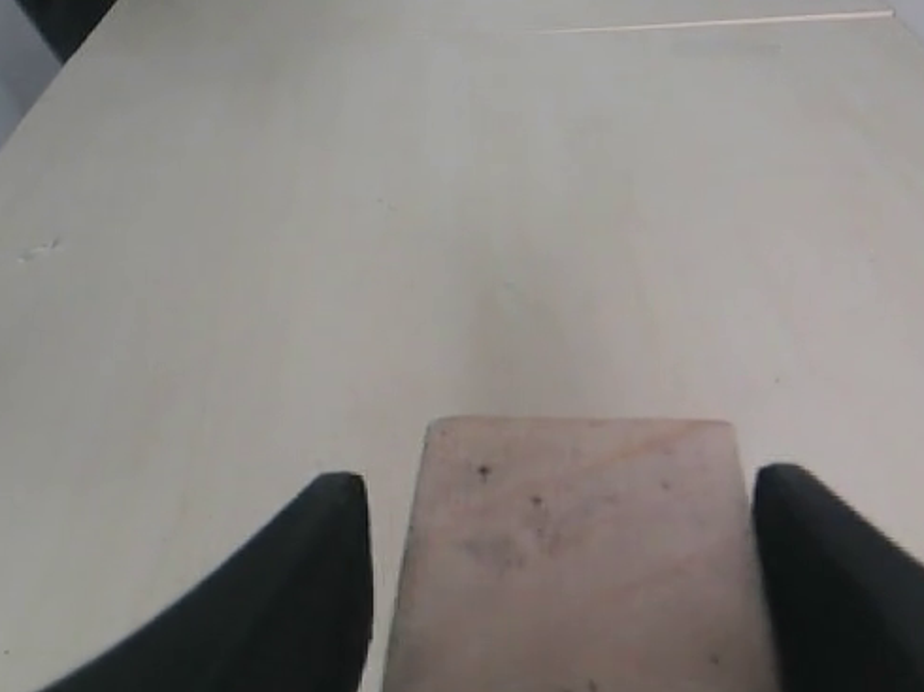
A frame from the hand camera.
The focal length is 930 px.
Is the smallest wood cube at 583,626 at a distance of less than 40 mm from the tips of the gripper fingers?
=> yes
